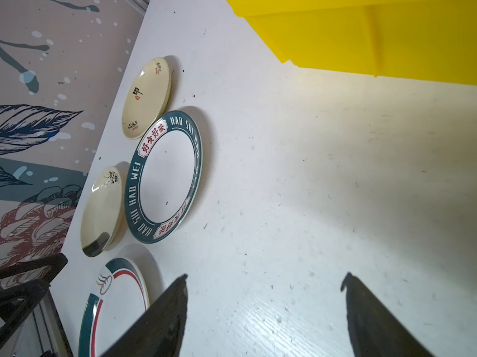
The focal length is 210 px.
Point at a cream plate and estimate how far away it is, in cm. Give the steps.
Location: (146, 101)
Edge pixels: (126, 136), (166, 62)
Size in pixels = sqrt((166 - 126)**2 + (136 - 62)**2) = 84 px
Real size ~ 15.1 cm
Depth = focal length * real size / size in pixels = 210 * 15.1 / 84 = 37.8 cm
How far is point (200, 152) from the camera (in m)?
0.266
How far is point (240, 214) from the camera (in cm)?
22.9
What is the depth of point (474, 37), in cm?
10.9
